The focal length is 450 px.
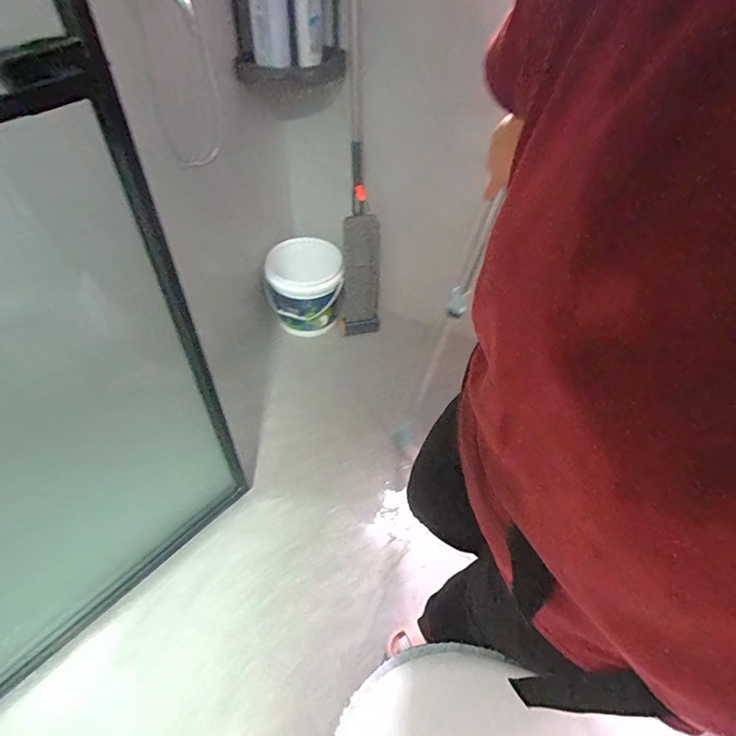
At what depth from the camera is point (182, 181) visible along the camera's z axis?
1124 millimetres

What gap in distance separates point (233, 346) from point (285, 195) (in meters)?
0.540

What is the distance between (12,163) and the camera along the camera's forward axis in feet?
2.788

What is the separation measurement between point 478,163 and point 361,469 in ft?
3.802

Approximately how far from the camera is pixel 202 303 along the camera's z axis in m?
1.460

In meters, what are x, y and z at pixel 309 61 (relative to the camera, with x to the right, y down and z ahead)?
(-0.160, -0.833, 1.234)

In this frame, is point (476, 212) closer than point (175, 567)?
No

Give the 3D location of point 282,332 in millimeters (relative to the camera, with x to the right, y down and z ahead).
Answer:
(-300, -126, 1599)

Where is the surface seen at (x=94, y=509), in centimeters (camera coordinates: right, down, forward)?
(-68.8, 35.5, 114.1)

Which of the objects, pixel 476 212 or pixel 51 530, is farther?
pixel 476 212

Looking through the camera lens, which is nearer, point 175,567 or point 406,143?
point 175,567

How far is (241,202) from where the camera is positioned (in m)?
1.396

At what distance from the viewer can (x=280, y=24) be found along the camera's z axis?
1110mm

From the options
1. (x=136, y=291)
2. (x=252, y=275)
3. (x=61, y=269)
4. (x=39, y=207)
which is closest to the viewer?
(x=39, y=207)

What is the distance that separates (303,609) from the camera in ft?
3.496

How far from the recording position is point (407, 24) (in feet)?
4.380

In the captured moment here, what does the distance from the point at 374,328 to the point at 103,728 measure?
1281 millimetres

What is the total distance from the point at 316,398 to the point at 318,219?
0.732 meters

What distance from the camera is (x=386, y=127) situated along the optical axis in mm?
1379

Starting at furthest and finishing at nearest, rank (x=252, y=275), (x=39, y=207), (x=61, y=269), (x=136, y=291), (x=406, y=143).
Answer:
1. (x=252, y=275)
2. (x=406, y=143)
3. (x=136, y=291)
4. (x=61, y=269)
5. (x=39, y=207)

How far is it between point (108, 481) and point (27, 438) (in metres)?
0.366

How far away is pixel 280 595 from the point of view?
3.557 feet

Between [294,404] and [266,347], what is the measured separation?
0.787 feet
